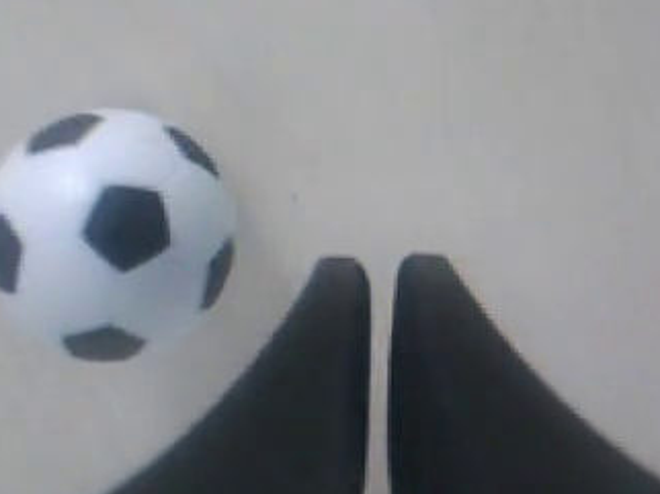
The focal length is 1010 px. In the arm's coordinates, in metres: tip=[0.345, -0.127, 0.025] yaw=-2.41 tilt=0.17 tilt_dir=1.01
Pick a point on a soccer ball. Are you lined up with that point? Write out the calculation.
Soccer ball: pixel (107, 234)
Spot straight below the gripper: (435, 218)
Error right in the picture ≈ -0.038 m
Error up in the picture ≈ 0.011 m
Picture right, in the arm's axes = (cos(yaw), sin(yaw)) = (cos(-2.41), sin(-2.41)) = (-0.744, -0.668)
Picture up, in the arm's axes = (-sin(yaw), cos(yaw)) = (0.668, -0.744)
Move = error right × picture right + error up × picture up = -0.038 × (-0.744, -0.668) + 0.011 × (0.668, -0.744) = (0.036, 0.017) m
Target = tip + move = (0.345, -0.127) + (0.036, 0.017) = (0.381, -0.110) m
Length of the move = √(0.036² + 0.017²) = 0.040 m
Lined up (within 0.02 m)? 0.040 ≥ 0.02, so no
